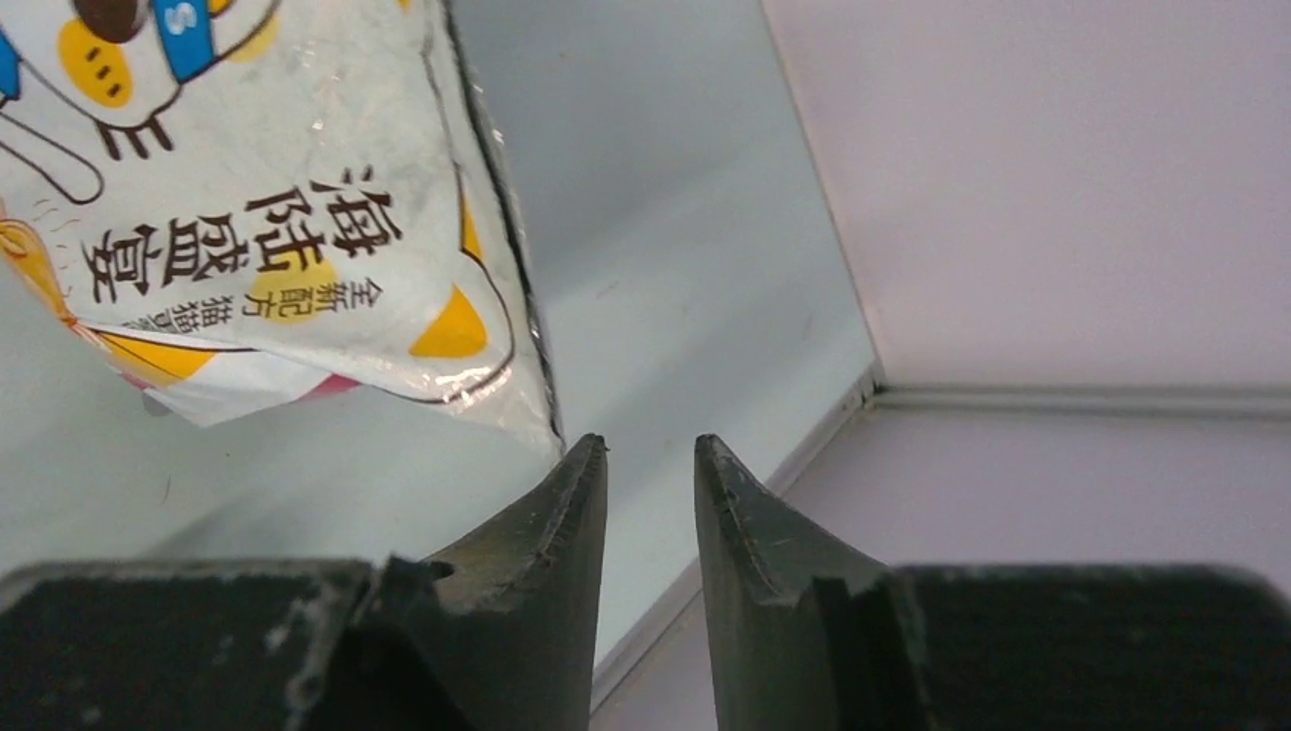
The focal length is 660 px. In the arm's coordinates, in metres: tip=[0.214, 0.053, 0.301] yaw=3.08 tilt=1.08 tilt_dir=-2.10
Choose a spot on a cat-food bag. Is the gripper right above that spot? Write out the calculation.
Cat-food bag: at (259, 213)
Going straight down, the gripper lands at: (323, 408)
Offset right in the picture ≈ -0.063 m
Offset up in the picture ≈ 0.064 m
Picture right, in the arm's axes = (cos(yaw), sin(yaw)) = (cos(3.08), sin(3.08)) = (-0.998, 0.062)
Picture up, in the arm's axes = (-sin(yaw), cos(yaw)) = (-0.062, -0.998)
Move = offset right × picture right + offset up × picture up = -0.063 × (-0.998, 0.062) + 0.064 × (-0.062, -0.998) = (0.059, -0.068) m
Target = tip + move = (0.214, 0.053) + (0.059, -0.068) = (0.273, -0.015) m
Length of the move = √(0.059² + (-0.068)²) = 0.090 m
Lined up (within 0.02 m)? 0.090 ≥ 0.02, so no
